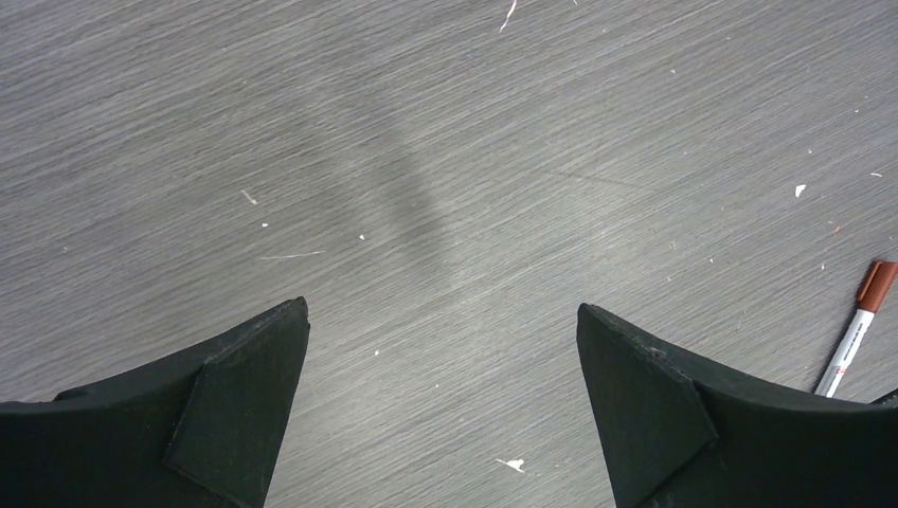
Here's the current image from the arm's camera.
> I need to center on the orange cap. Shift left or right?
Right
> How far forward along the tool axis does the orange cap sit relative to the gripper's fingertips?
Approx. 0.127 metres
